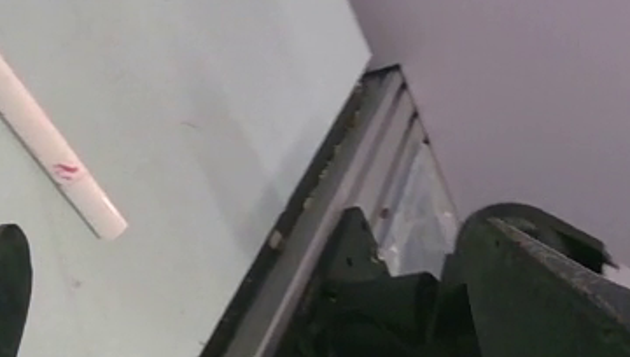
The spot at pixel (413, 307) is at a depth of 399 mm.
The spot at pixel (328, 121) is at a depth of 532 mm.
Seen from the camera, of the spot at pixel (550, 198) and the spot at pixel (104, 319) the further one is the spot at pixel (550, 198).
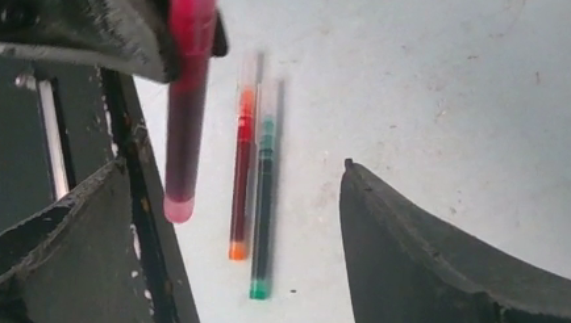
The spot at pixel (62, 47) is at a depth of 151 mm.
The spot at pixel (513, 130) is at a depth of 327 mm.
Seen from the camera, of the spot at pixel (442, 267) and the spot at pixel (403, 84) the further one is the spot at pixel (403, 84).
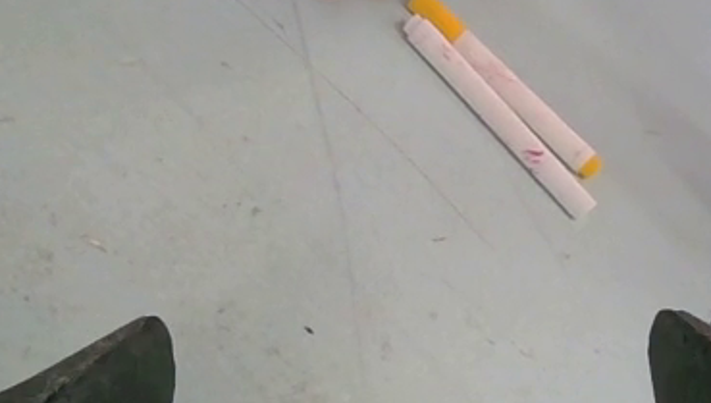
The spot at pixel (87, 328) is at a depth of 259 mm.
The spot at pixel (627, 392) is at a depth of 329 mm.
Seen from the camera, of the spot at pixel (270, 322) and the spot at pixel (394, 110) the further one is the spot at pixel (394, 110).
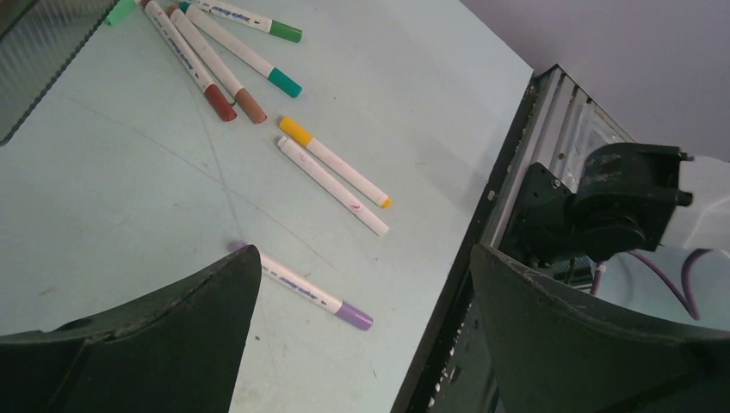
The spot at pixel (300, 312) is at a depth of 285 mm.
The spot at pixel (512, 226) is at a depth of 404 mm.
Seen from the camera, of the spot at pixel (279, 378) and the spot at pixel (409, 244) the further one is the spot at pixel (409, 244).
